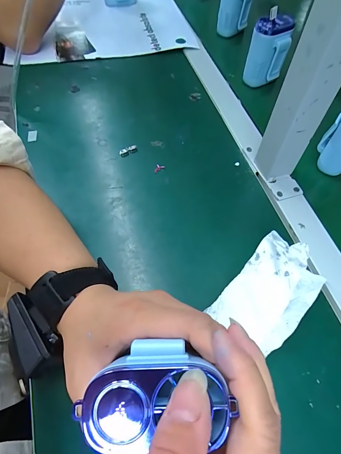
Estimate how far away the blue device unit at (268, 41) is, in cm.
42.2
